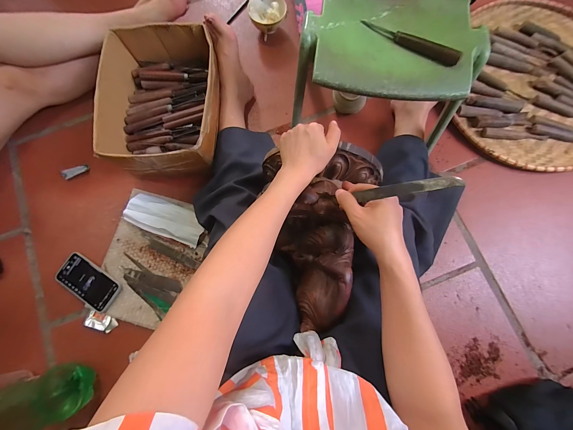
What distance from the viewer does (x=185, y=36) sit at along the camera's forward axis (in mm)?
606

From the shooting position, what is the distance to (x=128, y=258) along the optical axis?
2.057ft

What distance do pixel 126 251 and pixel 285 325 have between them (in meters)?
0.448

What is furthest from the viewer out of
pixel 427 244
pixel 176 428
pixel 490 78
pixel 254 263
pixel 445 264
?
pixel 490 78

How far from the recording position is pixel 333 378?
306 mm

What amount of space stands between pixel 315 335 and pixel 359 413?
0.150m

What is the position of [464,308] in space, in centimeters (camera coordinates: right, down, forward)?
(40.6, 21.4, 58.7)

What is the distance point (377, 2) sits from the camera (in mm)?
480

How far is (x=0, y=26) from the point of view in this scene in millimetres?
570

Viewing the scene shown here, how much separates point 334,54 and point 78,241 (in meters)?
0.711

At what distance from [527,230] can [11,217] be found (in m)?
1.292

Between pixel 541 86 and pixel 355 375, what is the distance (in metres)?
0.850

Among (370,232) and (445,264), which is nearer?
(370,232)

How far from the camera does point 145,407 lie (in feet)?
0.575

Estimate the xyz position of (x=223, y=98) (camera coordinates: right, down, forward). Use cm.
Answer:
(-15.5, -28.6, 63.3)

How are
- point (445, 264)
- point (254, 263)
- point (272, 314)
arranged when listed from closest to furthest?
point (254, 263)
point (272, 314)
point (445, 264)

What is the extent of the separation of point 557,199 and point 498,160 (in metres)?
0.158

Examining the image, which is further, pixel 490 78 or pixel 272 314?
pixel 490 78

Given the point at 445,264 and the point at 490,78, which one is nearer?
the point at 445,264

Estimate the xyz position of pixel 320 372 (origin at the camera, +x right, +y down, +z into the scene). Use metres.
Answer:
(0.042, 0.192, 0.314)

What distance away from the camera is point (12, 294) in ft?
2.072

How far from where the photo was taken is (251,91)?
0.682m

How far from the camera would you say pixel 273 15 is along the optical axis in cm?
70.4
